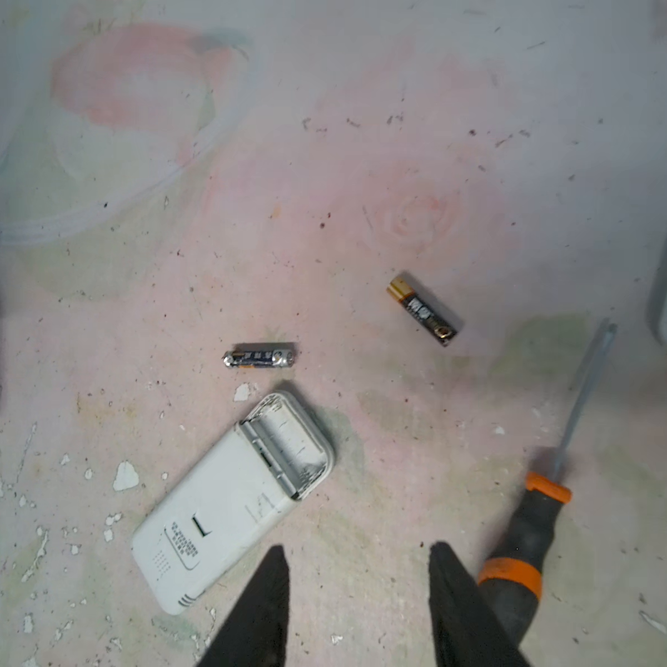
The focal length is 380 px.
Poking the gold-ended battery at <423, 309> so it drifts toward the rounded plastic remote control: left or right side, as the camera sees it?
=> right
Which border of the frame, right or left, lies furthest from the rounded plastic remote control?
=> right
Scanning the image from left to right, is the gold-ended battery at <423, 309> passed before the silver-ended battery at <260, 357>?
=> no
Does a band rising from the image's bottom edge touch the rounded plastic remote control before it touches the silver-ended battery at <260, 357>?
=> yes
